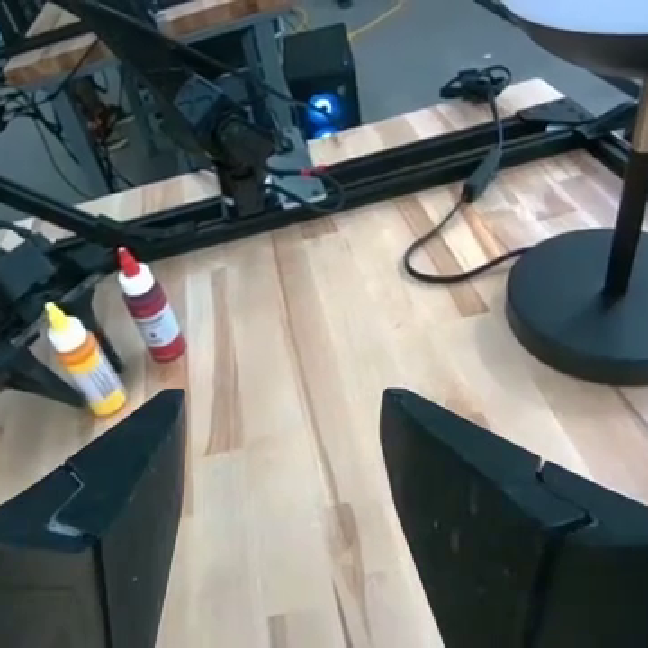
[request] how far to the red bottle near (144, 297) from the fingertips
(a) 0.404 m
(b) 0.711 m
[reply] a
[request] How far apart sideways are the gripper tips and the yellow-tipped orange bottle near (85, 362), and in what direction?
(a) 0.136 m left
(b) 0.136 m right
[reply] a
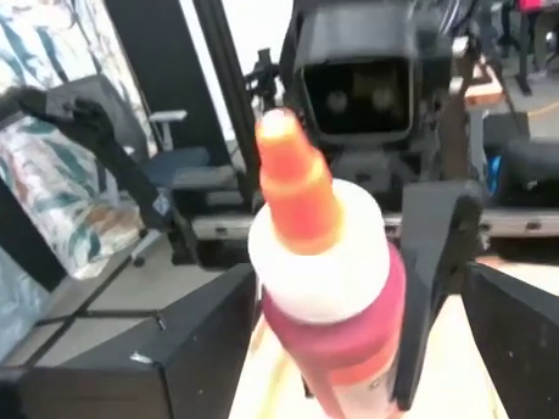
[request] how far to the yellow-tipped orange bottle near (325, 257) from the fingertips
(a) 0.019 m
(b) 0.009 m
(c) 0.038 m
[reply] c
